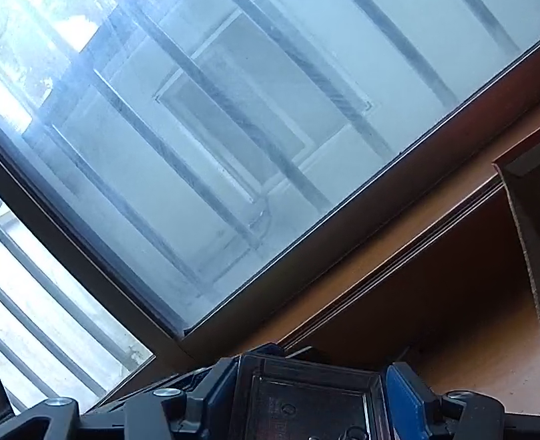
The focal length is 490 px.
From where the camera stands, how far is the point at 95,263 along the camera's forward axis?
0.631 meters

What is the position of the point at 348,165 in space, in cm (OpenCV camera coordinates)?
(10.7, -7.5, 67.9)

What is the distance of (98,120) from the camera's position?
71.7cm

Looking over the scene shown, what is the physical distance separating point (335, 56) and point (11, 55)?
0.502 m

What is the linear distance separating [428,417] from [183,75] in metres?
0.652

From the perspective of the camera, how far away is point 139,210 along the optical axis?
0.757 meters

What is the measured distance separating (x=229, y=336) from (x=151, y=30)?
0.435 meters

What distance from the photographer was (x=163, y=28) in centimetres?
65.9

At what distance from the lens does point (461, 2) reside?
57.7cm

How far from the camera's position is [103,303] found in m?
0.645

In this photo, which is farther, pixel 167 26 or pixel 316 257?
pixel 167 26

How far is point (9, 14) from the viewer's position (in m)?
0.663

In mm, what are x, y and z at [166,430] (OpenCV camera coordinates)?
(-19, 36, 80)

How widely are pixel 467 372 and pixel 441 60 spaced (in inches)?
16.28

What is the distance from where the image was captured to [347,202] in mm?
543

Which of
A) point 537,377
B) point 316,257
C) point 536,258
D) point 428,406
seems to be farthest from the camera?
point 316,257

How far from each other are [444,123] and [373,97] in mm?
167

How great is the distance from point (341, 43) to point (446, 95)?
15.5 cm

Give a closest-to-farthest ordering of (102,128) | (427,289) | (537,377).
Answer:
(537,377) < (427,289) < (102,128)

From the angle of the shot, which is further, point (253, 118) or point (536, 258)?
point (253, 118)

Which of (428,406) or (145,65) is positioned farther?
(145,65)

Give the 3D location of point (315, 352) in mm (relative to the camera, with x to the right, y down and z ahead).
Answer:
(45, 133, 487)

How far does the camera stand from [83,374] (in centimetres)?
89.7
